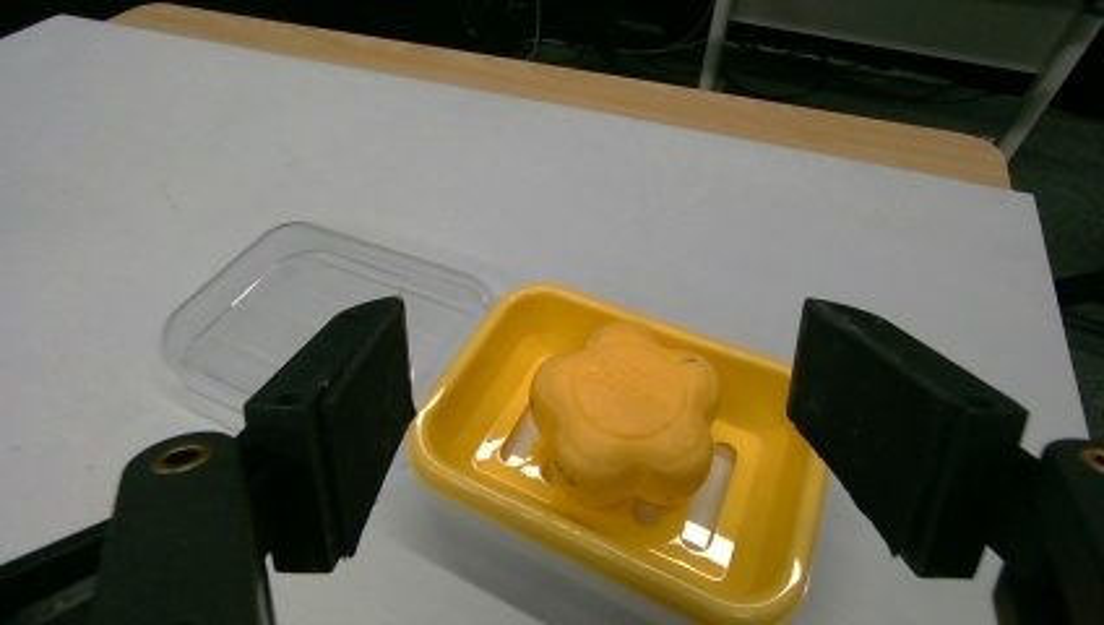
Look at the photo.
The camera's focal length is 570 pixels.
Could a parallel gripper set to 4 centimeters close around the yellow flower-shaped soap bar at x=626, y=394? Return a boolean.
false
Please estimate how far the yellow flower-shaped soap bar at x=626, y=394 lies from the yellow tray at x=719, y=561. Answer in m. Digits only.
0.063
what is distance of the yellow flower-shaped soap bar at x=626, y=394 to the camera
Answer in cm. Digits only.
18.2
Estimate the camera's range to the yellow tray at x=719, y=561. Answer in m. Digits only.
0.184
